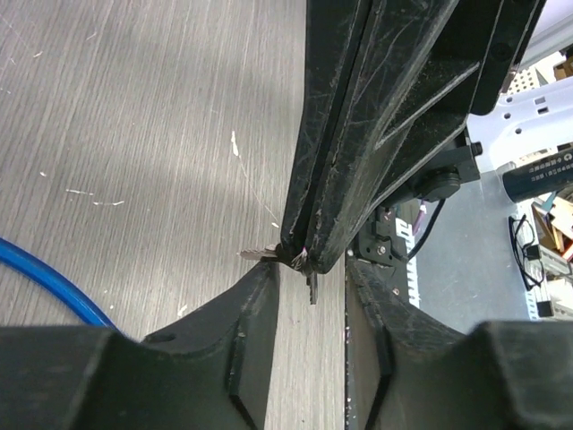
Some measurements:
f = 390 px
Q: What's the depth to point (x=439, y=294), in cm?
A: 51.9
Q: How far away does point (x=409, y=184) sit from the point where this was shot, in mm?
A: 430
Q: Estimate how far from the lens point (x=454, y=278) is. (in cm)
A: 55.7
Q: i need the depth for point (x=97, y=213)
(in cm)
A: 29.4
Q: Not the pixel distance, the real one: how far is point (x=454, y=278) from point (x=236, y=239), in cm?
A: 36.3
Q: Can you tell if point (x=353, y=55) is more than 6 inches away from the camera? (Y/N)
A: N.
